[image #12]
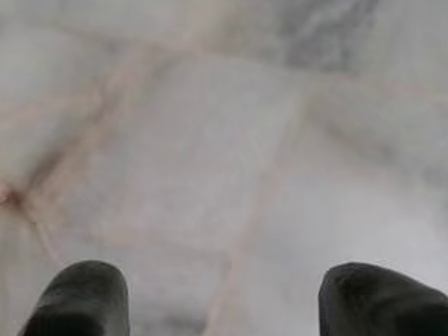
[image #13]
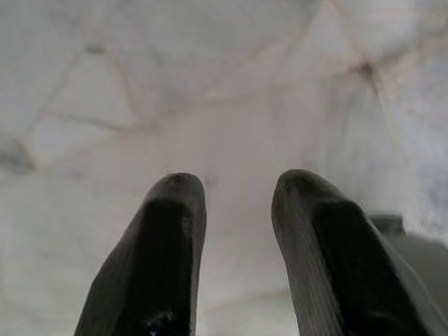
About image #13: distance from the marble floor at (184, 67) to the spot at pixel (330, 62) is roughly 250 millimeters
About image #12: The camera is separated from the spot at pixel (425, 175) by 690 millimeters.
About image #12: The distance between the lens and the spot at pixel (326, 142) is 702 millimeters.
